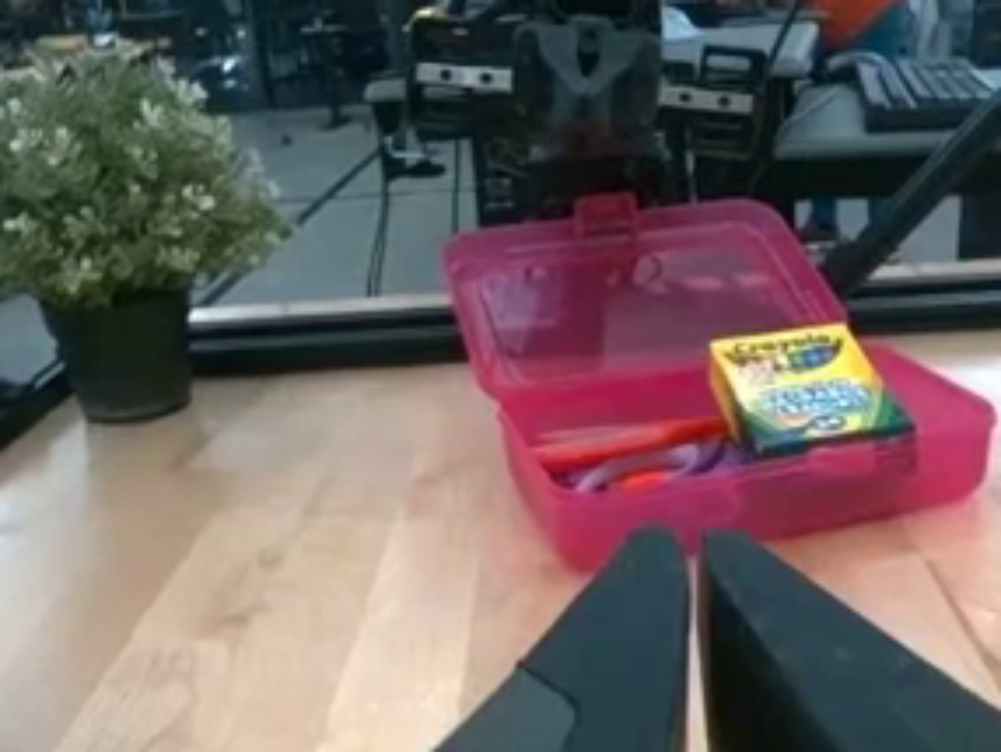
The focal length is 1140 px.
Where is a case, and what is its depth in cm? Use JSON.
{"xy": [687, 393], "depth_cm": 61.0}
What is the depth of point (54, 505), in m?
0.586
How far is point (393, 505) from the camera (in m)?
0.560
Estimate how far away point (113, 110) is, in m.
0.618
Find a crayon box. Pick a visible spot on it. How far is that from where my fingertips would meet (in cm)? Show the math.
Where the fingertips would meet: pixel (695, 582), depth ~ 11.0 cm
Crayon box: pixel (806, 389), depth ~ 53.1 cm
Forward = object depth - fingertip depth = 53.1 - 11.0 = 42.1 cm
Right of the fingertips ~ 9.1 cm
Down from the fingertips ~ -1.7 cm
Distance = sqrt(forward**2 + right**2 + down**2) = sqrt(42.1**2 + 9.1**2 + (-1.7)**2) = 43.1 cm
